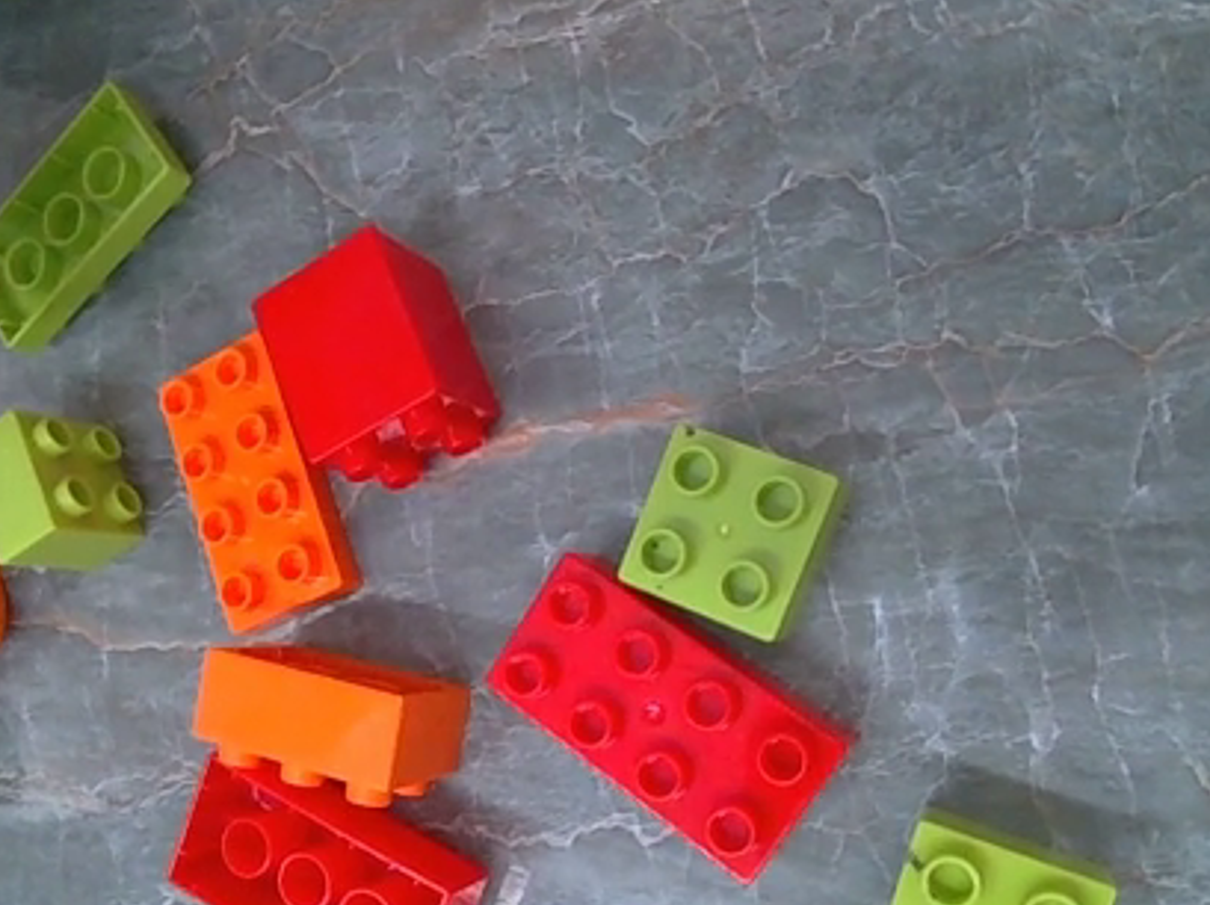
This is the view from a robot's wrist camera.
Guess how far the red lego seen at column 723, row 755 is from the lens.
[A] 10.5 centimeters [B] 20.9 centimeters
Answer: B
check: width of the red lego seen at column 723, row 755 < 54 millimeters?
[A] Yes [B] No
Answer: A
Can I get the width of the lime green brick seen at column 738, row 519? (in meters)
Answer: 0.032 meters
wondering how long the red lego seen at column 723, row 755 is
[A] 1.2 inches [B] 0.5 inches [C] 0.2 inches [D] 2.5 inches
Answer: D
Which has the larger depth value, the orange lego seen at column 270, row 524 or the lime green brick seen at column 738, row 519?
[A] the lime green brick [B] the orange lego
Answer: B
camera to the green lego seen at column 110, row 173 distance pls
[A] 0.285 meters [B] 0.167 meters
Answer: A
